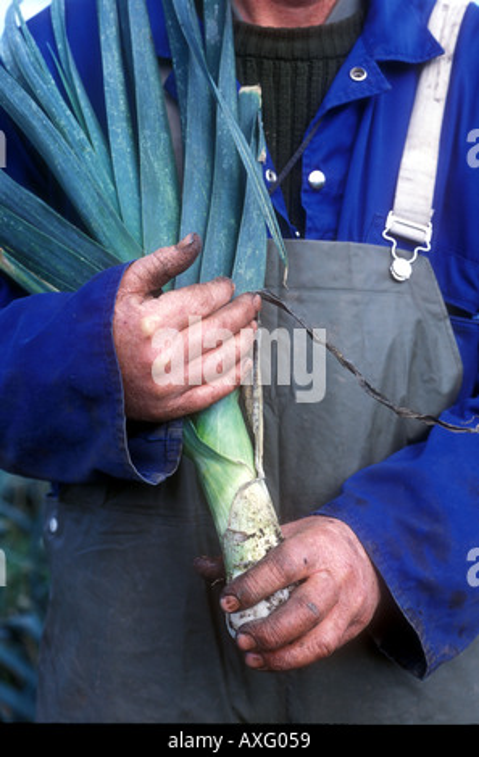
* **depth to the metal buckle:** 107.8 centimetres
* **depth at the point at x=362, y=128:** 111.4 centimetres
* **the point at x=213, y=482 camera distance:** 101.0 centimetres
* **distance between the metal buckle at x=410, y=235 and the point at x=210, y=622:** 39.3 centimetres
